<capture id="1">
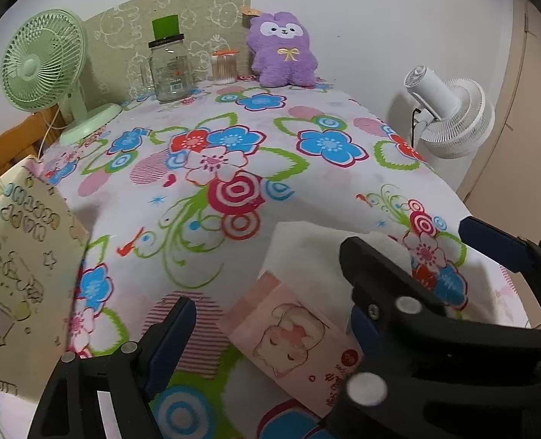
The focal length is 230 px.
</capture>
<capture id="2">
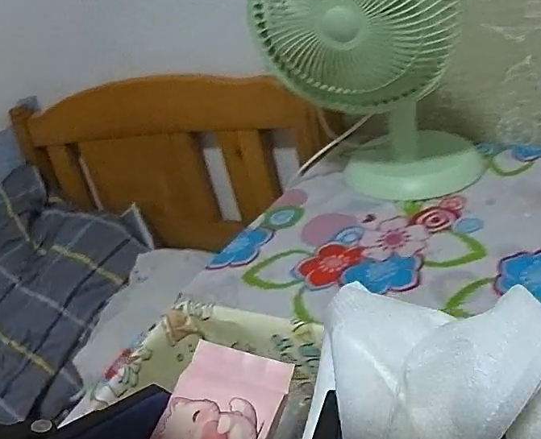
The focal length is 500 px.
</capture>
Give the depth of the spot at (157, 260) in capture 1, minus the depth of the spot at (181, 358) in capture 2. -14.1cm
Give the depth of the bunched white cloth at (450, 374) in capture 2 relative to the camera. 9.3cm
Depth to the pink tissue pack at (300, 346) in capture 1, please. 9.6cm
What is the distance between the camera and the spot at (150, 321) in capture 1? 12.3cm
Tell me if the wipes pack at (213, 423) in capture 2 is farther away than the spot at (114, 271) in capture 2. no
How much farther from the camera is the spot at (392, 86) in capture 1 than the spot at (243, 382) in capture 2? 43.4cm
